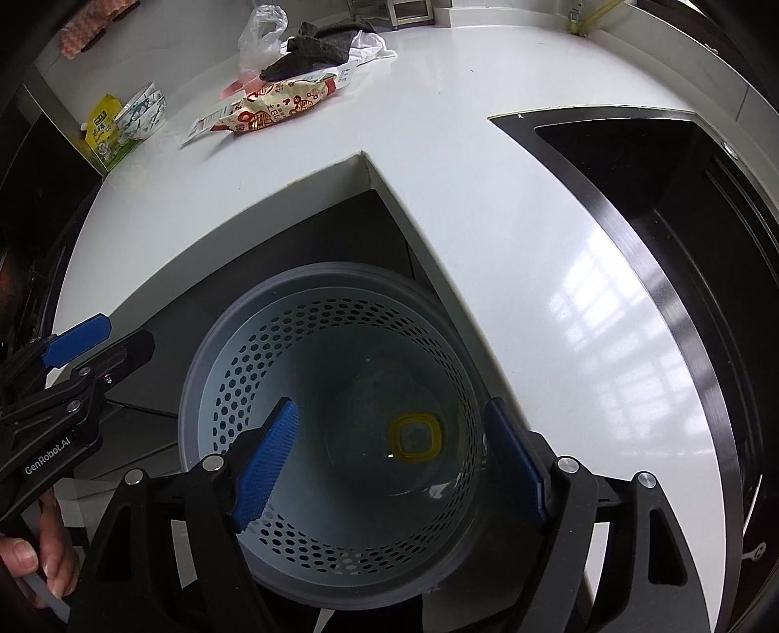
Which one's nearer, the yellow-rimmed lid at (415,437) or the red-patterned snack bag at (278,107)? red-patterned snack bag
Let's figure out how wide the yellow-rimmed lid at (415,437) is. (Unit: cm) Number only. 7.2
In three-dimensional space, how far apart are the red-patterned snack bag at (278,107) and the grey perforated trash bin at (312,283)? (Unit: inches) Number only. 6.5
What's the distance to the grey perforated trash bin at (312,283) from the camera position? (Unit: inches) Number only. 9.0
